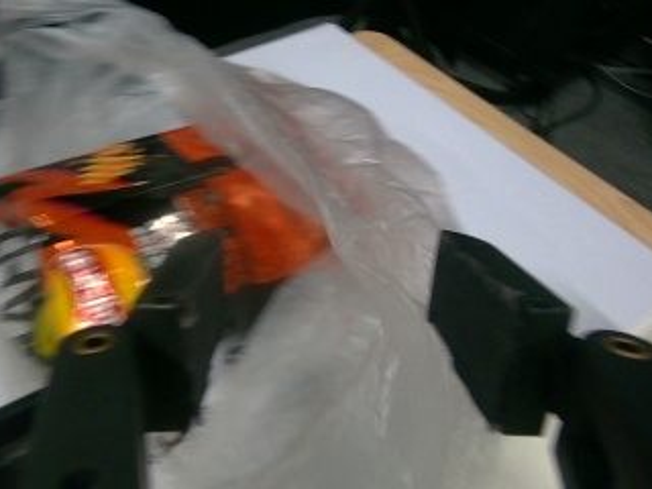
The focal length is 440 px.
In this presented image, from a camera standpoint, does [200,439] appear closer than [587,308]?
Yes

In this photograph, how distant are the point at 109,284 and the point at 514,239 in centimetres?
26.4

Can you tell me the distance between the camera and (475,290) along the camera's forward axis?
0.083 metres

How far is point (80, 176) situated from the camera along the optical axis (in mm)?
218

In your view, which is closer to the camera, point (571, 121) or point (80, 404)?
point (80, 404)

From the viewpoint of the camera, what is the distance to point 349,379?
24.0cm

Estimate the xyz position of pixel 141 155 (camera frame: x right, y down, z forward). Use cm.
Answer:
(-10.1, -4.9, 23.4)

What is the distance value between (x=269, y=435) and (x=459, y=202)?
21.1cm

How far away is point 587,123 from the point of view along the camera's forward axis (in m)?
1.465

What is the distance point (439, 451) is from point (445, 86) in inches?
13.30

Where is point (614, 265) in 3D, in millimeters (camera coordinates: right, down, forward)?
(193, 14, 317)

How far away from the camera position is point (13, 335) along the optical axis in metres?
0.237

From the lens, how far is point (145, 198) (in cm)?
21.3

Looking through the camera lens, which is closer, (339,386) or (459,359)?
(459,359)

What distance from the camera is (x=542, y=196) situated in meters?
0.350

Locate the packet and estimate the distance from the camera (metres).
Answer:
(159, 202), 0.212 metres

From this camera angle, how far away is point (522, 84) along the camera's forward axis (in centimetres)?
147.4

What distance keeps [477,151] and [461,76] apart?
1230mm
